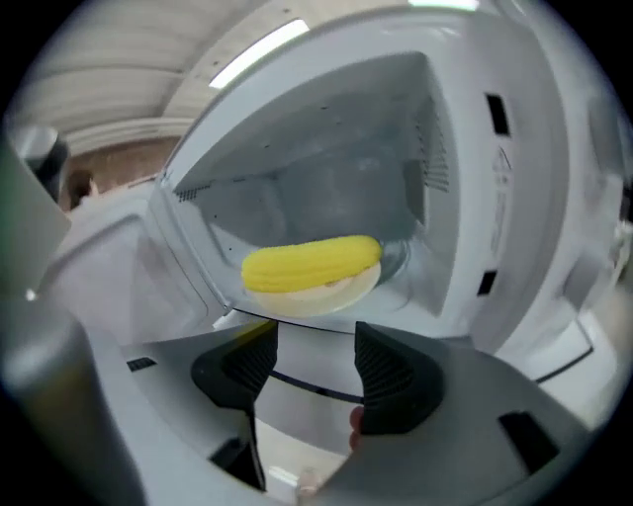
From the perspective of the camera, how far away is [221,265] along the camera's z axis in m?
0.215

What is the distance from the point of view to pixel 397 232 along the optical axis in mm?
240

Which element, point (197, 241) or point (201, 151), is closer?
point (201, 151)

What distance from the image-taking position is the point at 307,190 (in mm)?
324

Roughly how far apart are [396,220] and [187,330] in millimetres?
378

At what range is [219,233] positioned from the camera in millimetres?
216

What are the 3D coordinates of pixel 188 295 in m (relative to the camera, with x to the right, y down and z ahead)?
(-0.180, 0.063, 0.168)

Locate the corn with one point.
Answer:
(311, 262)

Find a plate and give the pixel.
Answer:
(331,292)

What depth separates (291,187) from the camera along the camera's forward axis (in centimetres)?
33.2

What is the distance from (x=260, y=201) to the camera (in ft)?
1.010

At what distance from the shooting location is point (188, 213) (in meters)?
0.169

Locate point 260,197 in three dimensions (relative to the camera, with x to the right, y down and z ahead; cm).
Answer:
(-12.2, -11.9, 30.7)

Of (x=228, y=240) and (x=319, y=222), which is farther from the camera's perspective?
(x=319, y=222)

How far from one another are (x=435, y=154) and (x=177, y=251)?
309 mm

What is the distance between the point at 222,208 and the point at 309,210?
0.188 m

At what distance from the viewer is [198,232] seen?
7.18 inches

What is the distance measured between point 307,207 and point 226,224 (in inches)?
7.10

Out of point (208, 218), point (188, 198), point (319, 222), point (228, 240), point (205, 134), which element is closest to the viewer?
point (205, 134)
